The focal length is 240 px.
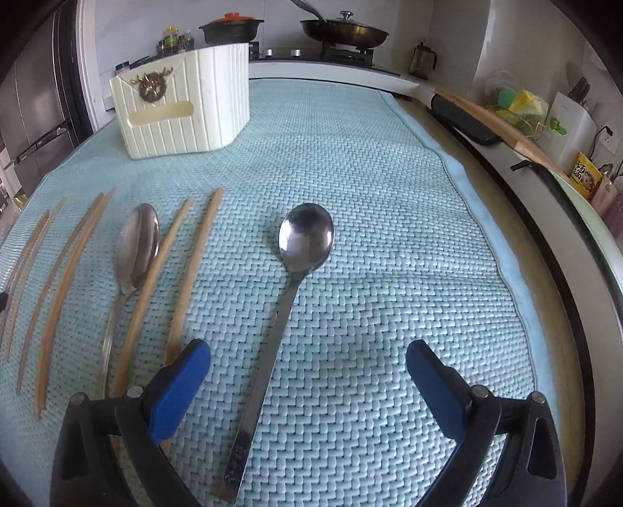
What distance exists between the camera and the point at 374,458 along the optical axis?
88 mm

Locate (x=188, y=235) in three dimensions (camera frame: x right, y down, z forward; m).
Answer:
(-0.089, -0.026, 0.162)

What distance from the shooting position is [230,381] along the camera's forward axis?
0.354 ft

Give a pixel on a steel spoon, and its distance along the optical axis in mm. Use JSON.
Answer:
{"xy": [287, 296], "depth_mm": 139}

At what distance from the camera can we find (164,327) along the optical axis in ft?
0.393

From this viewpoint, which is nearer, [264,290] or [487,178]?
[264,290]

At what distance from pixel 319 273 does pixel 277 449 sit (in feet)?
0.346

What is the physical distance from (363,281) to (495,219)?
0.204 meters

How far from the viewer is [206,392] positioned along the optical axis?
10.3cm

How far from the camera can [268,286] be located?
0.468 feet

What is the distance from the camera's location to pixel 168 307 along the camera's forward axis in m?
0.127

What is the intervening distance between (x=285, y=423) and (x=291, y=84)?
24.99 inches

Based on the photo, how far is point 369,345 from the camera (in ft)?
0.409

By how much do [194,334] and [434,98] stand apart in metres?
0.636

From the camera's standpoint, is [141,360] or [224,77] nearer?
[141,360]

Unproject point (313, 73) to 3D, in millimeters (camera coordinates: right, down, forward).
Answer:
(15, -523, 479)

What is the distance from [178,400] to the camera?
0.232 feet

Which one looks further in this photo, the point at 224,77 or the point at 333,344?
the point at 224,77
